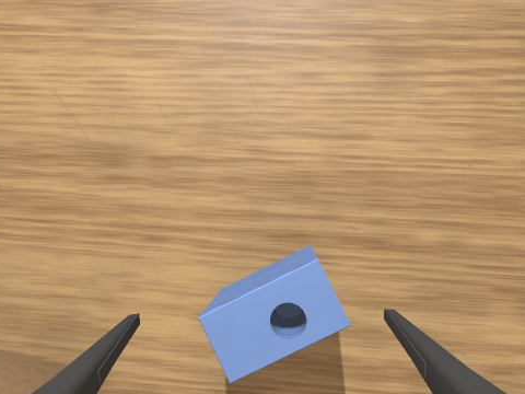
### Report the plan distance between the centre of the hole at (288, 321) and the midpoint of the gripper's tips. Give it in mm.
13

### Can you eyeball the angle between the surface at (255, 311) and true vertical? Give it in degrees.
90

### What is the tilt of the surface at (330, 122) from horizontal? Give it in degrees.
0

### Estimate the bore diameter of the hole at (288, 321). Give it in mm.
17

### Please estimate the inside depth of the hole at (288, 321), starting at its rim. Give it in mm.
32

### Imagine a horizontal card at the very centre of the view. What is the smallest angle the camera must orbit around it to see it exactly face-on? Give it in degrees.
4

